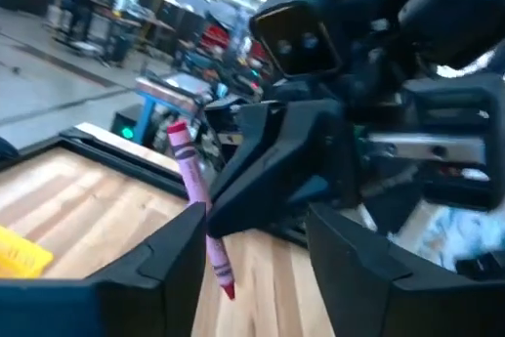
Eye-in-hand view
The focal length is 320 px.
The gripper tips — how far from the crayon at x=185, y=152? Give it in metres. 0.044 metres
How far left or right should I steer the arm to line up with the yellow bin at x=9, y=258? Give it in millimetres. left 256 millimetres
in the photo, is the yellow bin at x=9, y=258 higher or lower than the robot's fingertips lower
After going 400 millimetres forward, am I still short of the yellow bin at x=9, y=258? no
